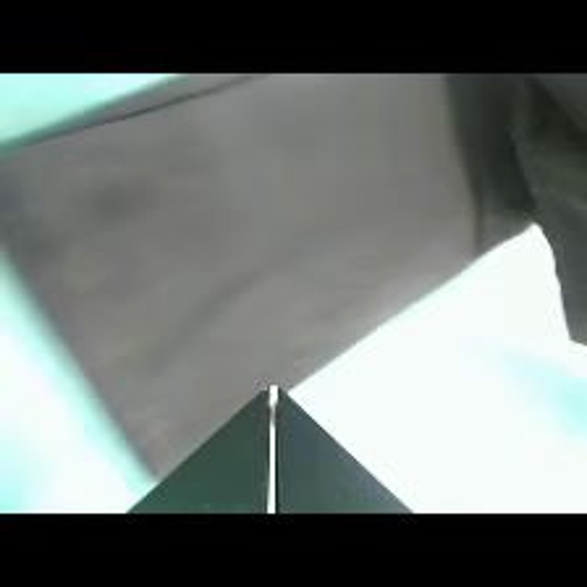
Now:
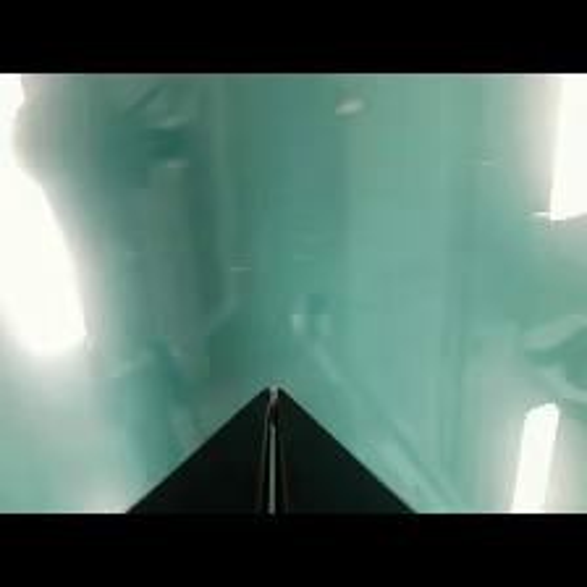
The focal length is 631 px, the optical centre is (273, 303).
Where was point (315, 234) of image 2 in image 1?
out of view
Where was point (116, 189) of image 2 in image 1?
out of view
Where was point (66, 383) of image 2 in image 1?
out of view
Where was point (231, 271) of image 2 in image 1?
out of view
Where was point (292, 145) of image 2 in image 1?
out of view
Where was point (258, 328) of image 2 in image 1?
out of view
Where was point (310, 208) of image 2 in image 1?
out of view
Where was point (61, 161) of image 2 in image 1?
out of view
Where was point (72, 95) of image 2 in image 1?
out of view
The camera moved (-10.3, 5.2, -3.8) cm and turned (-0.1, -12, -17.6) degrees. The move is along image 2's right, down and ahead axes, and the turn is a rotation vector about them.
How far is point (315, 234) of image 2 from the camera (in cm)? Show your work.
In image 1: out of view, so can't triangulate
Depth ≈ 32.3 cm
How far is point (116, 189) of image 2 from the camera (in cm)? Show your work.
In image 1: out of view, so can't triangulate
Depth ≈ 28.8 cm
